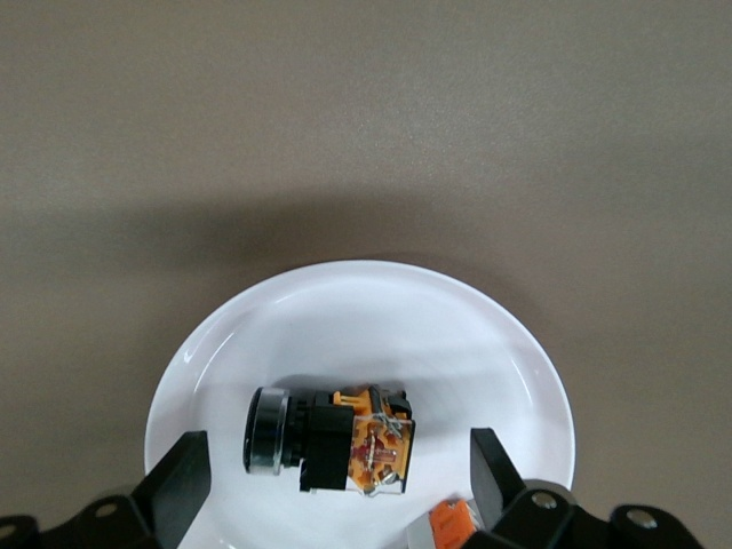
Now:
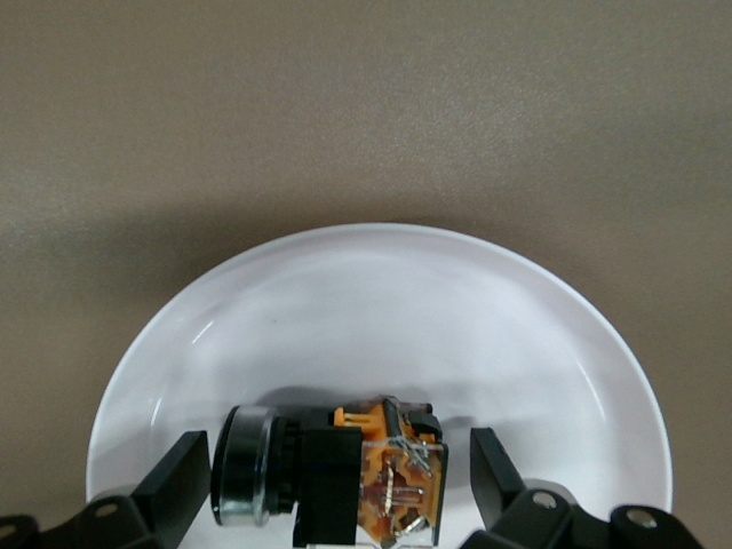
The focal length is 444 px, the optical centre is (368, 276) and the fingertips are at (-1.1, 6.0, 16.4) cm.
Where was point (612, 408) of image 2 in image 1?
[538, 400]
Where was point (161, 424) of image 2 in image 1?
[201, 398]
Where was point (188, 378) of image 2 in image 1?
[222, 364]
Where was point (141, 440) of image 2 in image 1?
[184, 410]
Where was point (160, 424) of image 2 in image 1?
[200, 398]
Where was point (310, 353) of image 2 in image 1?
[316, 349]
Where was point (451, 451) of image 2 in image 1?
[417, 425]
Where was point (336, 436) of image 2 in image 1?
[335, 411]
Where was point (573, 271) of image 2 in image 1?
[515, 298]
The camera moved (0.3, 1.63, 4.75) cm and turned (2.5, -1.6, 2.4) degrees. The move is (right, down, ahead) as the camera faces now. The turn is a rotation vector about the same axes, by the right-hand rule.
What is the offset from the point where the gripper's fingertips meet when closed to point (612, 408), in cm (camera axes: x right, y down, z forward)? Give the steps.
In image 1: (538, 400)
Lens distortion: small
Without the rotation = (538, 400) rotated by (-2.5, 1.6, -2.4) degrees = (560, 415)
Disparity in x = 560 − 612 = -52 px
Pixels from centre = 560 − 368 = 192 px
Depth = (focal length × move right − pixels from centre × move ahead) ÷ disparity = (444 × 0.3 − 192 × 4.75) ÷ (-52) = (133.2 − 912) ÷ (-52) = -778.8 ÷ (-52) = 15.0 cm
Right of the camera = (x − centre x) × depth ÷ focal length = (612 − 368) × 15.0 ÷ 444 = 8.2 cm
Down from the camera = (y − centre y) × depth ÷ focal length = (408 − 276) × 15.0 ÷ 444 = 4.5 cm
Offset = (right, down, depth) − fingertips = (8.2, 4.5, 15.0) − (-1.1, 6.0, 16.4) = (9.3, -1.5, -1.4) cm
Between the fingers? no
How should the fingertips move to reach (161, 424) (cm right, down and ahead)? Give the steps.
In image 1: (201, 398)
Lens distortion: small
Without the rotation = (201, 398) rotated by (-2.5, 1.6, -2.4) degrees = (219, 424)
Disparity in x = 219 − 161 = 58 px
Pixels from centre = 219 − 368 = -149 px
Depth = (focal length × move right − pixels from centre × move ahead) ÷ disparity = (444 × 0.3 − (-149) × 4.75) ÷ 58 = (133.2 − (-707.75)) ÷ 58 = 840.95 ÷ 58 = 14.5 cm
Right of the camera = (x − centre x) × depth ÷ focal length = (161 − 368) × 14.5 ÷ 444 = -6.8 cm
Down from the camera = (y − centre y) × depth ÷ focal length = (424 − 276) × 14.5 ÷ 444 = 4.8 cm
Offset = (right, down, depth) − fingertips = (-6.8, 4.8, 14.5) − (-1.1, 6.0, 16.4) = (-5.7, -1.2, -1.9) cm
Between the fingers? no
